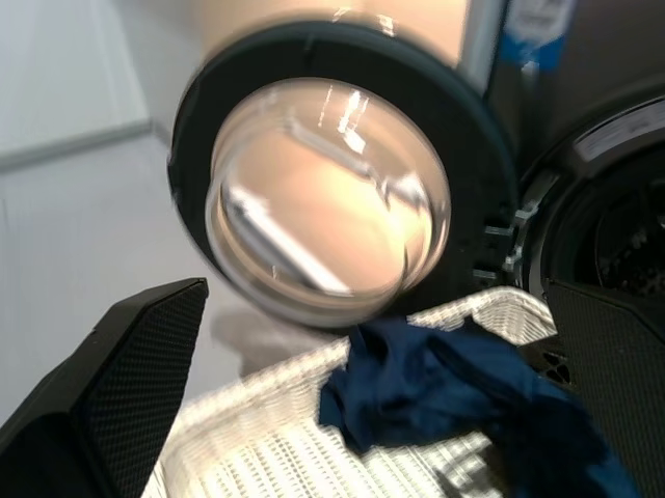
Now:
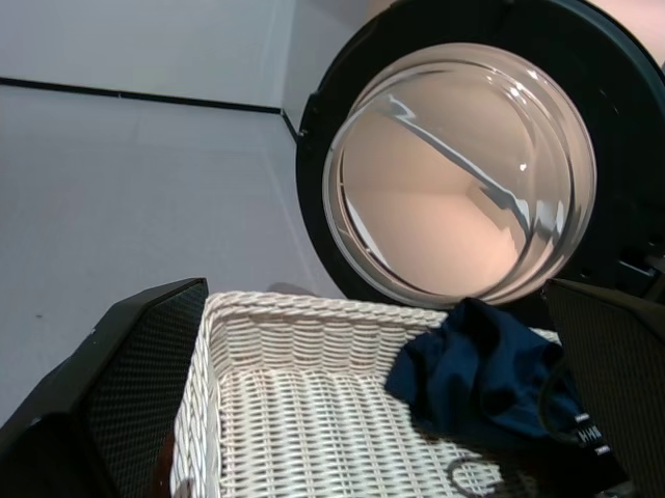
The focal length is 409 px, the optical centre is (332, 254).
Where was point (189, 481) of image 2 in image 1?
out of view
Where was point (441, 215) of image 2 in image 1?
[328, 234]
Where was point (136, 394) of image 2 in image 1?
on the gripper
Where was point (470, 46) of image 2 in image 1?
[294, 82]
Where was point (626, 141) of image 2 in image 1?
[453, 133]
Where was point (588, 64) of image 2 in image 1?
[400, 77]
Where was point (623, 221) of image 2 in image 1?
[476, 195]
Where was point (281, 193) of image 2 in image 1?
hidden
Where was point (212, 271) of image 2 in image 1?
hidden
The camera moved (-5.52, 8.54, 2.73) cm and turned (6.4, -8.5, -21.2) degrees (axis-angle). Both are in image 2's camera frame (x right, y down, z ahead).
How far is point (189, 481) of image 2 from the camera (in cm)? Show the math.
In image 1: out of view, so can't triangulate
Depth by eye ≈ 18.9 cm
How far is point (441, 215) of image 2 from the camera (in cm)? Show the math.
In image 1: (328, 234)
Lens distortion: small
Without the rotation = (328, 234) rotated by (-6.4, 8.5, 21.2) degrees = (387, 290)
Parallax in y = 290 - 215 = 75 px
Pixels from centre = 290 - 254 = 36 px
Depth = (focal length * move down - pixels from centre * move ahead) / parallax = (409 * 8.54 - 36 * 2.73) / 75 = (3492.86 - 98.28) / 75 = 3394.58 / 75 = 45.3 cm
